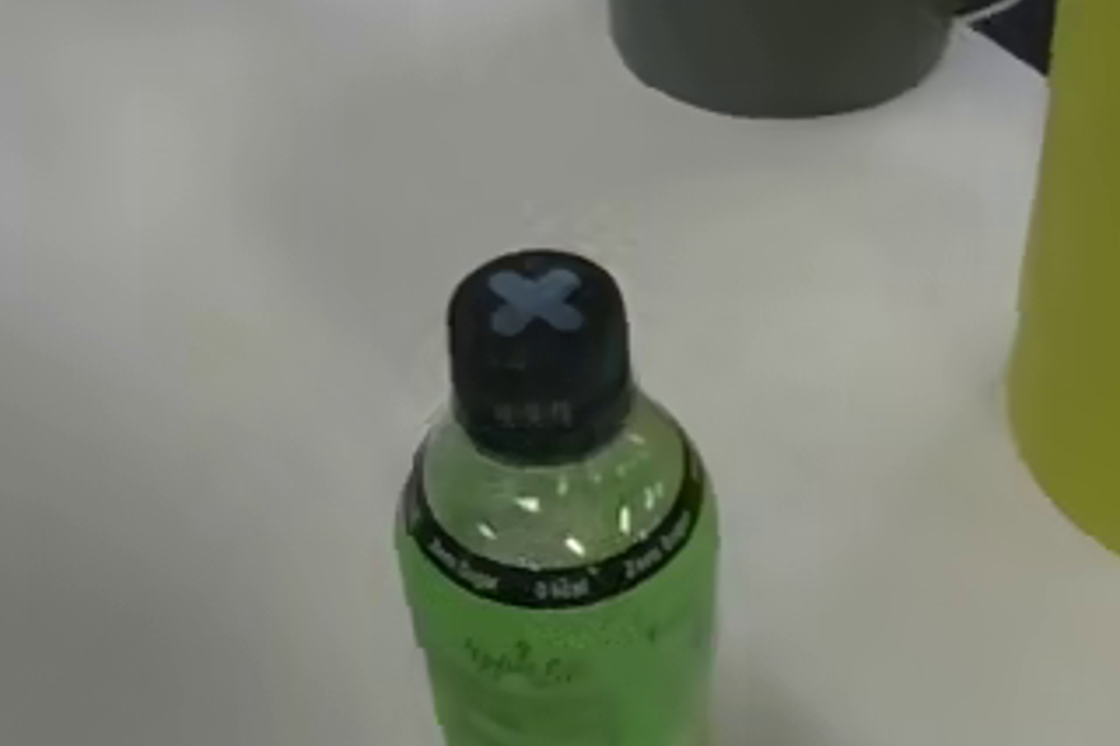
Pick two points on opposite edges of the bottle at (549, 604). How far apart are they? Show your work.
Physical size ≈ 5.7 cm
Edge pixels: (411, 604), (712, 604)
Size in the image = 712 - 411 = 301 px
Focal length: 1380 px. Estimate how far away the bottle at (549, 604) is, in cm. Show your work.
Distance from the camera = focal length × physical size / size in the image = 1380 × 5.7 / 301 = 26.1 cm
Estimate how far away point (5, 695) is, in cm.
42.6
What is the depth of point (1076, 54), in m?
0.36
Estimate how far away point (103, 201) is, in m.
0.59
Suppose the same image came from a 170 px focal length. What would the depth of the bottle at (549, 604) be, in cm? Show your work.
Distance from the camera = focal length × physical size / size in the image = 170 × 5.7 / 301 = 3.2 cm
